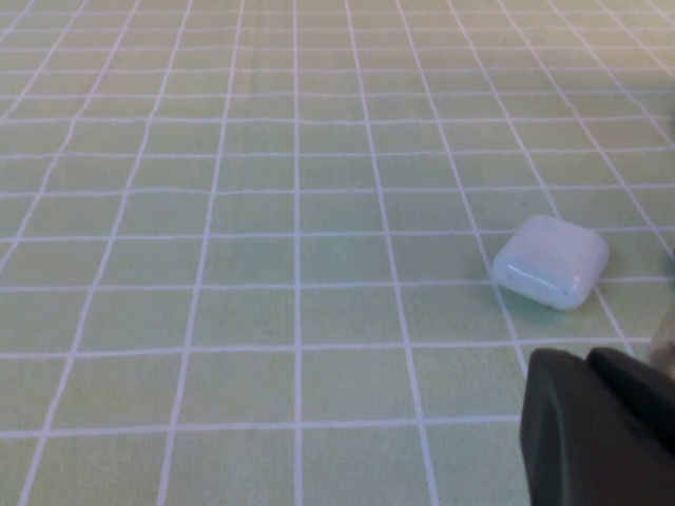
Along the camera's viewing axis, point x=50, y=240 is 33.1 centimeters out.
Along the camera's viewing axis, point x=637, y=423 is 8.4 centimeters out.
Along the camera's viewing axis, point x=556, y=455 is 9.6 centimeters out.
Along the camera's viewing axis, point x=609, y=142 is 40.9 centimeters out.
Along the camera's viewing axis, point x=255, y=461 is 23.8 centimeters out.
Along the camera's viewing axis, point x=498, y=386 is 26.5 centimeters out.
